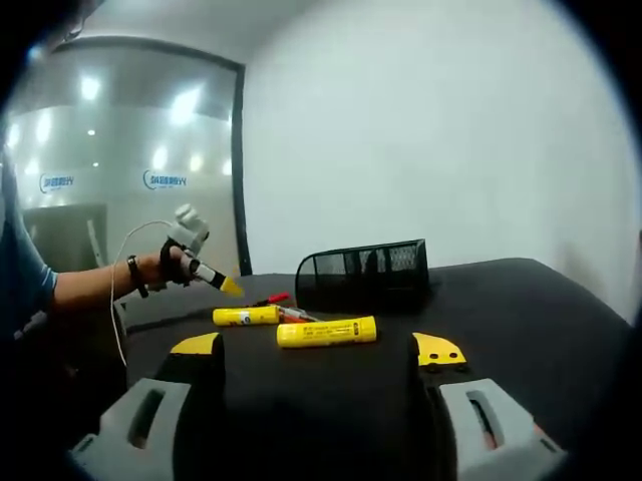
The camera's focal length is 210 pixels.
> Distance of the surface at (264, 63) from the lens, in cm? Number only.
99.8
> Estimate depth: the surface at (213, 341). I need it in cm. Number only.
9.3
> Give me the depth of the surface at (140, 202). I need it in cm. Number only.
70.8
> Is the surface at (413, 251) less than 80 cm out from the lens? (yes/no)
Yes
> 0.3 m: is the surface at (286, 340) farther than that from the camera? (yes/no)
No
